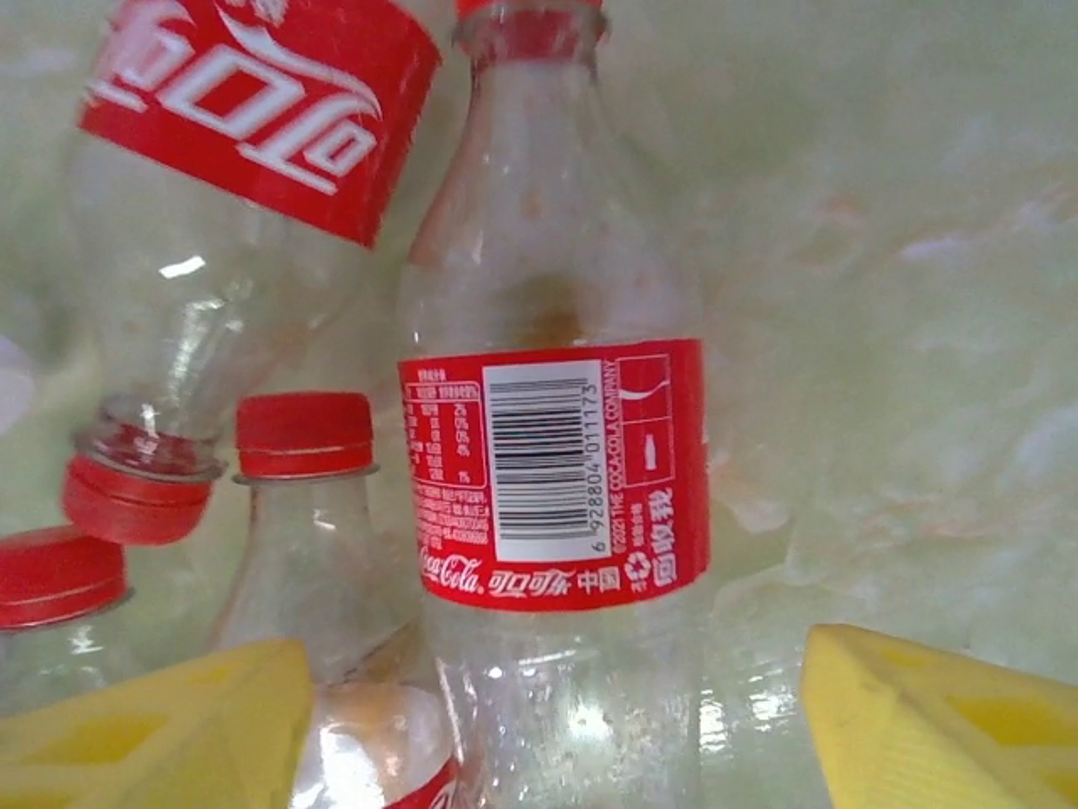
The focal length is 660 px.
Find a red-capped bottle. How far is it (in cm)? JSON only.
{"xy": [551, 378], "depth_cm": 11.0}
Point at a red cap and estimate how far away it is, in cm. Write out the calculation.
Location: (61, 573)
Endpoints: (53, 527), (66, 619)
Size in pixels = sqrt((66 - 53)**2 + (619 - 527)**2) = 93 px
Real size ~ 2.2 cm
Depth = focal length * real size / size in pixels = 660 * 2.2 / 93 = 15.6 cm
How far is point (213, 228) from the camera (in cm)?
12.4
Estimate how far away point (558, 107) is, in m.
0.128
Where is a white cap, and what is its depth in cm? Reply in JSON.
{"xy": [17, 369], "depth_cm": 16.2}
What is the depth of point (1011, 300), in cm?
15.8
